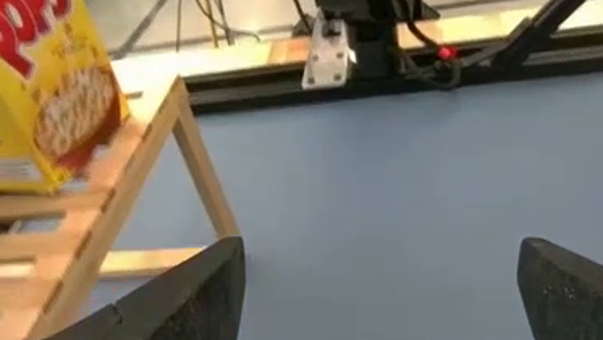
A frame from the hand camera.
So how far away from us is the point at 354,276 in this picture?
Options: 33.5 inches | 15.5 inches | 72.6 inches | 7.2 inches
15.5 inches
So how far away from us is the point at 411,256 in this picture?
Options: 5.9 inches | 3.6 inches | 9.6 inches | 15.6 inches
15.6 inches
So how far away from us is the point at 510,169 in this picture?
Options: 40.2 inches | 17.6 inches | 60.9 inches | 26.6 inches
17.6 inches
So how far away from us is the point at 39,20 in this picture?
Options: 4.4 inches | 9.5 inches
9.5 inches
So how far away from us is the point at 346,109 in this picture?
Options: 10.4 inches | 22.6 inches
22.6 inches
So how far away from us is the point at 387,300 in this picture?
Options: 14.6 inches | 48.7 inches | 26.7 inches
14.6 inches
